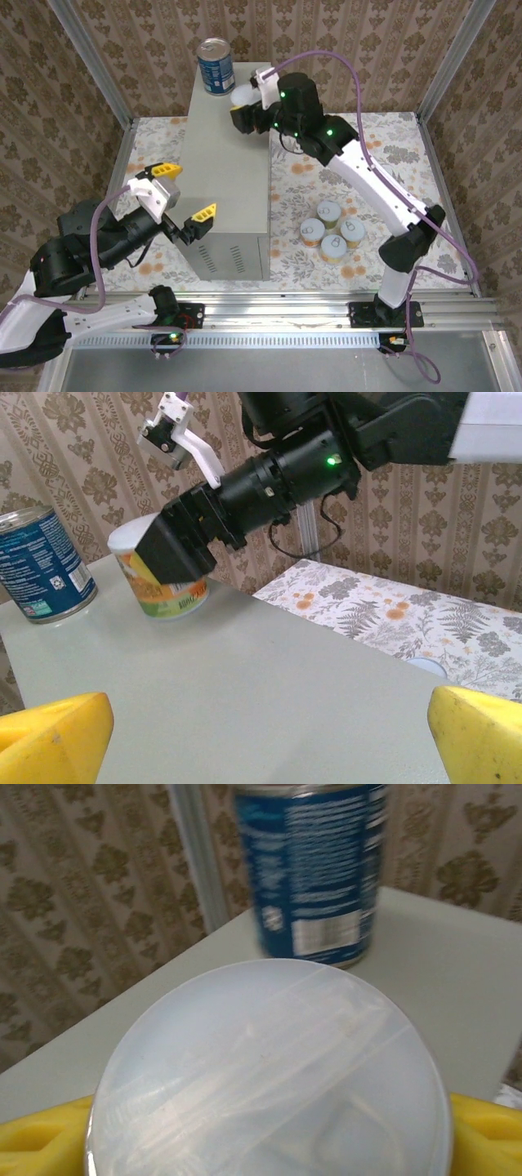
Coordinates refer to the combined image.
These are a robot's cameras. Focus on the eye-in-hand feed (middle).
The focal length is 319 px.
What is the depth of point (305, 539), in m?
1.10
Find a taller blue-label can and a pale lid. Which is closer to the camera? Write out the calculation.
Taller blue-label can: pixel (45, 564), depth: about 33.6 cm
Pale lid: pixel (130, 534), depth: about 28.7 cm
Comparison: 28.7 < 33.6
Closer to the camera: pale lid
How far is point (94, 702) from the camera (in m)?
0.09
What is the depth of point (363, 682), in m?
0.21
